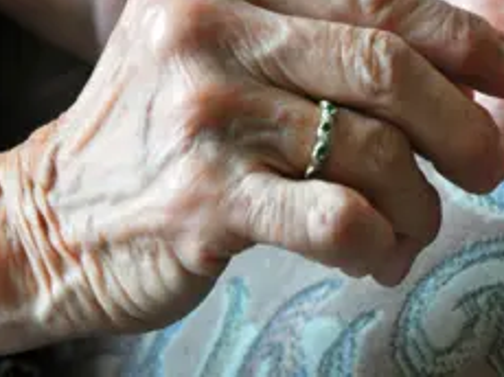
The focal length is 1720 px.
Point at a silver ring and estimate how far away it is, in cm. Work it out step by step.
Pixel: (323, 139)
Endpoints: (312, 176), (329, 101)
Size in pixels = √((329 − 312)² + (176 − 101)²) = 77 px
True size ≈ 1.9 cm
Distance from the camera = focal length × true size ÷ size in pixels = 1720 × 1.9 ÷ 77 = 42.4 cm
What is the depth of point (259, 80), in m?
0.430
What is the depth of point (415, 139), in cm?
43.5
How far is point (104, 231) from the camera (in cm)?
44.1
